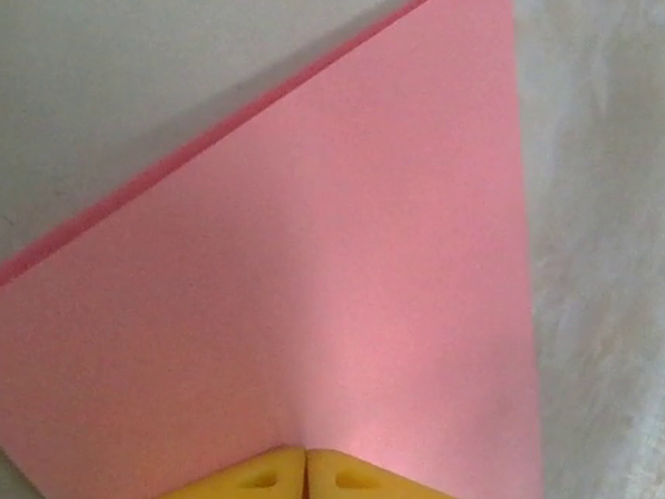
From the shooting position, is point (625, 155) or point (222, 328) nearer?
point (222, 328)

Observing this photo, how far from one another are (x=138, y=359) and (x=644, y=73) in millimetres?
151

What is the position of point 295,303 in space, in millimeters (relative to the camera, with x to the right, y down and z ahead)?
(-5, 8, 85)

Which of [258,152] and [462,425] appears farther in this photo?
[462,425]

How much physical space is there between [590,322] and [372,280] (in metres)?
0.108

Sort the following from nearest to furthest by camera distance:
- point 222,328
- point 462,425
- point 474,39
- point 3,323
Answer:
point 3,323 → point 222,328 → point 474,39 → point 462,425

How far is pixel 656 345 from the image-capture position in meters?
0.246

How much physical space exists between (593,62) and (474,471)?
0.097m

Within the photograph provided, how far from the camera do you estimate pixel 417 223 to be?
4.00 inches

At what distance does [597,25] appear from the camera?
0.436ft

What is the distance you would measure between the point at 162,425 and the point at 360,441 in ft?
0.144

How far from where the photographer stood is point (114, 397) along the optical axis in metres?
0.066

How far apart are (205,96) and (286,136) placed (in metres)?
0.013

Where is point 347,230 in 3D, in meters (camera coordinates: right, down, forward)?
(0.002, -0.003, 0.089)

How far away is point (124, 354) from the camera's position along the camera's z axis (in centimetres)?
6.5

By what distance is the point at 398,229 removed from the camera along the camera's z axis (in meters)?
0.098

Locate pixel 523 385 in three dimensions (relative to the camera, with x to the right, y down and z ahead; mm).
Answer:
(47, 34, 153)

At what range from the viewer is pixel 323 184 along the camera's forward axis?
8.3 centimetres

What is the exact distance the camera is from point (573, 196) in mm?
146

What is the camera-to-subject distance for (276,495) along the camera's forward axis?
0.073m

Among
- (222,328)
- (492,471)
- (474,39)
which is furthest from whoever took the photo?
(492,471)

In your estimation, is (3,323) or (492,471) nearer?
(3,323)

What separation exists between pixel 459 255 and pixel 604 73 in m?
0.063
